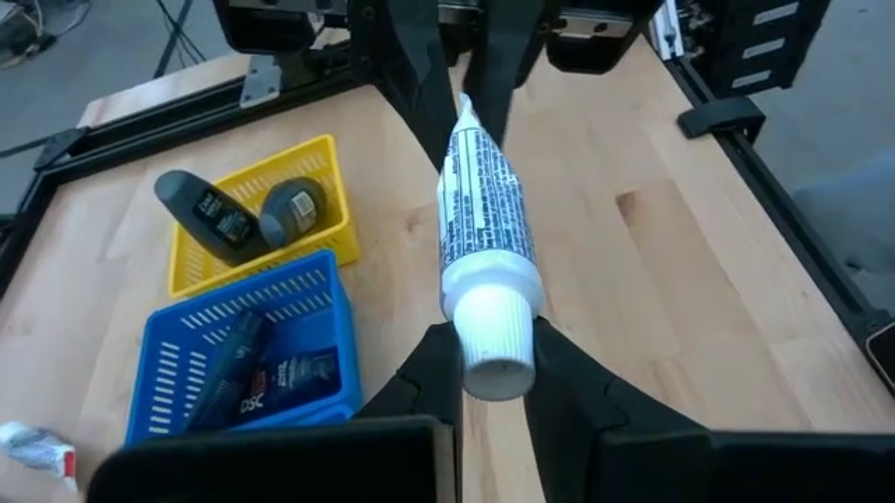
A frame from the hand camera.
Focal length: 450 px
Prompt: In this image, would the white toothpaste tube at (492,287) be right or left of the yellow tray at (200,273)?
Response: right

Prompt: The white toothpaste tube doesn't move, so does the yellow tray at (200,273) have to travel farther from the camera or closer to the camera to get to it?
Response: closer

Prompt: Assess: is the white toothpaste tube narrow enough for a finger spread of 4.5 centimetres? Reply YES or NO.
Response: YES

